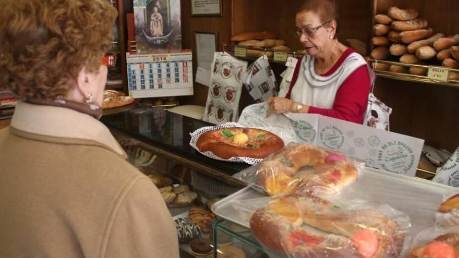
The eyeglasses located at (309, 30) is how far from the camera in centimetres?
256 centimeters

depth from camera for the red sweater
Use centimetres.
249 centimeters

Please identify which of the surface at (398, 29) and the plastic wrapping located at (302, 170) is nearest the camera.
The plastic wrapping located at (302, 170)

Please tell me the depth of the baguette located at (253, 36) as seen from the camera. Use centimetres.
339 centimeters

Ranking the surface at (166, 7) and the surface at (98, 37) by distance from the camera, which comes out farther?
The surface at (166, 7)

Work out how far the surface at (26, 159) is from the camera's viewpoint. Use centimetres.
154 centimeters

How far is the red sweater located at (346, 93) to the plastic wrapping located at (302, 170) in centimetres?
83 centimeters

